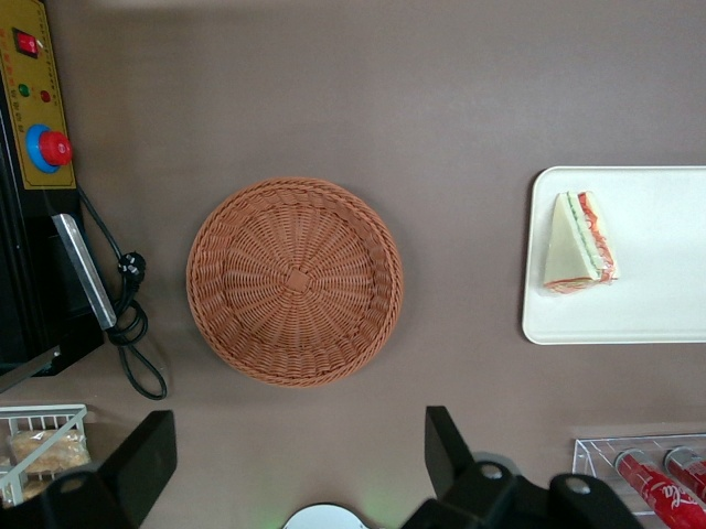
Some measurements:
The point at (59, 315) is ten centimetres above the table.
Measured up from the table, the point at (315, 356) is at two centimetres.
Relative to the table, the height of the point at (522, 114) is zero centimetres.
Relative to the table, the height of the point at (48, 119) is five centimetres.
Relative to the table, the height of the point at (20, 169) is twelve centimetres.
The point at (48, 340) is twelve centimetres above the table.
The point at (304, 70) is zero centimetres above the table.
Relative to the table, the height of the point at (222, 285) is two centimetres.
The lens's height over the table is sixty-two centimetres.
